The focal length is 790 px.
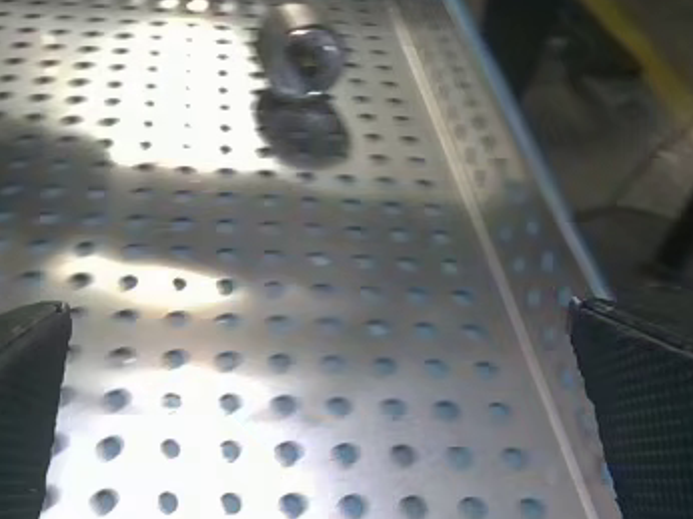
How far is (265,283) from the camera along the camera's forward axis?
238 mm

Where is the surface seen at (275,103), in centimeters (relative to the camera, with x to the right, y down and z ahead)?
(-3.0, -6.4, 32.0)

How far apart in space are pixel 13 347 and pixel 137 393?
123 millimetres

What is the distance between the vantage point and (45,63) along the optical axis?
320mm

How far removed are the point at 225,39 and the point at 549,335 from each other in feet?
0.680

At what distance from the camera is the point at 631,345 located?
0.093m

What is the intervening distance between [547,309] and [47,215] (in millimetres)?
159

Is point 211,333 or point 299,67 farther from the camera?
point 299,67

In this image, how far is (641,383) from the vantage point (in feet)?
0.297

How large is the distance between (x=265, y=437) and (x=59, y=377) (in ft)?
0.350

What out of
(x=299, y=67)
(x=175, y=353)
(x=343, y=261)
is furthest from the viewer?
(x=299, y=67)

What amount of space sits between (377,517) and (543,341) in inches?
3.05

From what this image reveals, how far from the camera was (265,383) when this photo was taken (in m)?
0.209

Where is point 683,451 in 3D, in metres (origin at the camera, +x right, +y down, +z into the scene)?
(0.033, 0.019, 0.083)

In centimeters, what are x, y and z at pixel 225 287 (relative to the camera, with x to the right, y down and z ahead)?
(-3.7, 0.9, 23.6)

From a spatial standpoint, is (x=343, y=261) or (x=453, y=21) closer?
(x=343, y=261)

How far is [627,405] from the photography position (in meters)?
0.094

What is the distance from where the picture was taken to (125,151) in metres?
0.279

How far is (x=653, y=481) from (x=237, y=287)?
0.161 meters

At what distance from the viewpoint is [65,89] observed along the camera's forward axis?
30.5 cm

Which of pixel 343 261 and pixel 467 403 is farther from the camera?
pixel 343 261

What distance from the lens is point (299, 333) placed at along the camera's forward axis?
225 mm

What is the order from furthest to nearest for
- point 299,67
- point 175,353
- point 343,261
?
point 299,67
point 343,261
point 175,353
